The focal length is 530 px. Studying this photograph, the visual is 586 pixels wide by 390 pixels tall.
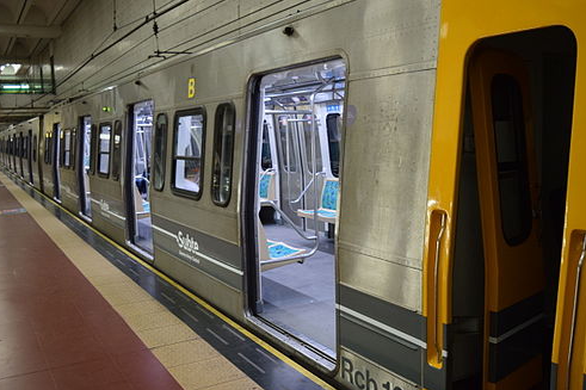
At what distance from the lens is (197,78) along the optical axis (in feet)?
16.1

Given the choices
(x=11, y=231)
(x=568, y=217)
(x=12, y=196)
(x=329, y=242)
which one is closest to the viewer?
(x=568, y=217)

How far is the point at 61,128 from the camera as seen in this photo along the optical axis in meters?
12.0

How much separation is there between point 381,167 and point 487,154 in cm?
54

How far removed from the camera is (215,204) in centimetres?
464

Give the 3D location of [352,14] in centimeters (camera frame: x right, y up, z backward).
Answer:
(33, 99, -292)

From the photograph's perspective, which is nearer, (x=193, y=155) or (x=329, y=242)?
(x=193, y=155)

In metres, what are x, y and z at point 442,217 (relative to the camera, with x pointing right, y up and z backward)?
(0.69, -0.11, -2.43)

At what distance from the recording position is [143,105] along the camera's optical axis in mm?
6890

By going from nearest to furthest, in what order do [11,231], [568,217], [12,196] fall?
[568,217] < [11,231] < [12,196]

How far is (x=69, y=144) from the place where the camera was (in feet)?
37.0

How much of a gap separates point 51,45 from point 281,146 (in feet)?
44.5

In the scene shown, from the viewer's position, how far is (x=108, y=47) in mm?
11122

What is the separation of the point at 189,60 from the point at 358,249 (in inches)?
117

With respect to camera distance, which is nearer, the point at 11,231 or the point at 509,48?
the point at 509,48

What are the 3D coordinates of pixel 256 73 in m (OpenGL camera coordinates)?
(-0.27, 0.91, -3.95)

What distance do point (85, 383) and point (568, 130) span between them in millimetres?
3591

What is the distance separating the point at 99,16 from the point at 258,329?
10.1 metres

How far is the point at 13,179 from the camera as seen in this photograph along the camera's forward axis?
896 inches

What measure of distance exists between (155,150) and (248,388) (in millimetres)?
3418

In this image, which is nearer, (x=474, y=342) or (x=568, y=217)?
(x=568, y=217)

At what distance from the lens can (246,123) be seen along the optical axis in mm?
4135

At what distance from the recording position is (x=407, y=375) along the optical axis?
2.68m
